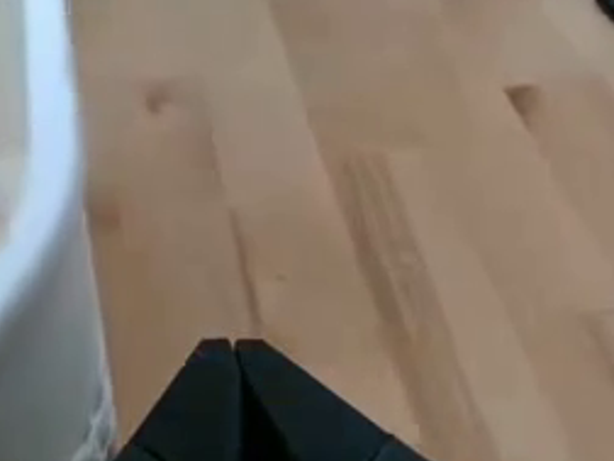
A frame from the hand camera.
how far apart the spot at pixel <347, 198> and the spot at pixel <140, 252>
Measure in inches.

about 3.9 inches

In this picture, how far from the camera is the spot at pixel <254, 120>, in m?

about 0.412 metres

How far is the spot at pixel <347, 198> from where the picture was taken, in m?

about 0.373 metres

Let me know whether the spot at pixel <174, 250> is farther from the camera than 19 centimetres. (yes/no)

yes

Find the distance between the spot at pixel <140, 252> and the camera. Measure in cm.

about 34.5 centimetres

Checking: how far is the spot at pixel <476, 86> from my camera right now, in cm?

about 43.6 centimetres

